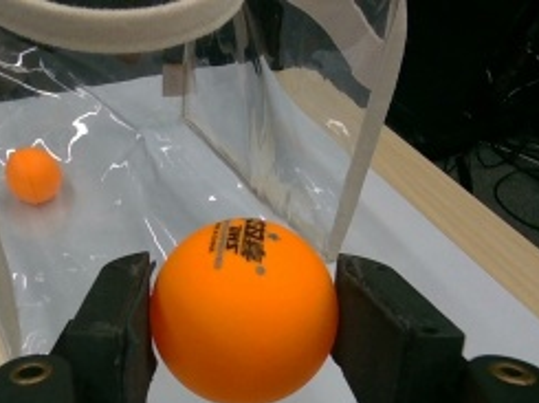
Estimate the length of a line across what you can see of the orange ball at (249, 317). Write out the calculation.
True size ≈ 3.3 cm
Edges: (178, 246), (308, 377)
Apparent size = √((308 - 178)² + (377 - 246)²) = 185 px
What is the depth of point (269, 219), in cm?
37.9
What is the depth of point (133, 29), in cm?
12.0
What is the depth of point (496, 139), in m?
1.625
